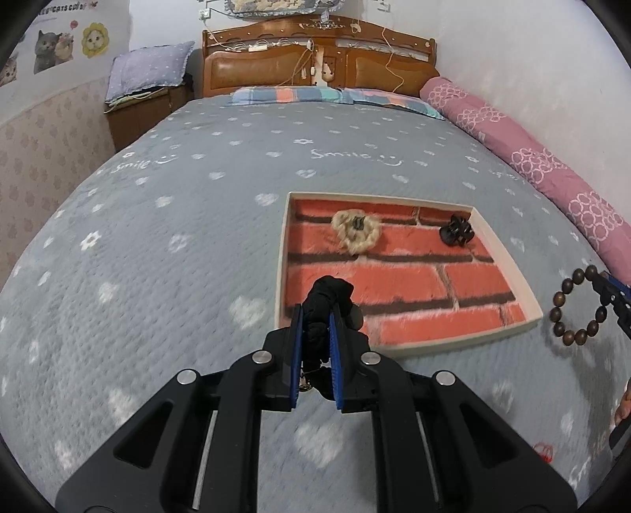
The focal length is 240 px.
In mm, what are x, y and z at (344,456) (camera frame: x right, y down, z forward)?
(23, 167, 146)

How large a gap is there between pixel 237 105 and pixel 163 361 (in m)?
1.265

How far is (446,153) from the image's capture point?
696 millimetres

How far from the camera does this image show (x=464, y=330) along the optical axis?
233 mm

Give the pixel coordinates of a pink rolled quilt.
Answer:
[532, 158]

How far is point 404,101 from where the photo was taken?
123.4 centimetres

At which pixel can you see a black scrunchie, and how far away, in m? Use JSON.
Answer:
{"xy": [329, 294], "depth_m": 0.123}

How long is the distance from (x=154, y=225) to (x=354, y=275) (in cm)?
32.2

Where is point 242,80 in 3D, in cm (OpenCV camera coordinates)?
(-50.1, -116.7, 131.3)

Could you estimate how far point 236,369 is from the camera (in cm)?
6.6

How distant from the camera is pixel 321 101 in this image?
115.4 cm

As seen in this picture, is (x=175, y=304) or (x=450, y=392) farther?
(x=175, y=304)

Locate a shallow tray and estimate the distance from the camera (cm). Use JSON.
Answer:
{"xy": [509, 261], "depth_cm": 28.3}

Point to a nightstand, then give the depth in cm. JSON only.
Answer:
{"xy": [138, 115], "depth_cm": 114.8}

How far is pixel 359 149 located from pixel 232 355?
58.5 centimetres

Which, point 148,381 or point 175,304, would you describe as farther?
point 175,304

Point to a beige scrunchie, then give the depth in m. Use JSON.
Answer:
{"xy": [356, 235], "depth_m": 0.308}

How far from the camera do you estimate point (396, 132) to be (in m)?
0.813

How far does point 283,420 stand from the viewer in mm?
167

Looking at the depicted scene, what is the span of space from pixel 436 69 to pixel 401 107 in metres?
0.791

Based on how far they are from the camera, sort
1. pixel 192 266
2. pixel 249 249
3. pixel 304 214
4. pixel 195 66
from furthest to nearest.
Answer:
pixel 195 66
pixel 304 214
pixel 249 249
pixel 192 266

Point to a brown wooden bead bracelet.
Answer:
(578, 306)

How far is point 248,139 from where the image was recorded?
2.117 feet
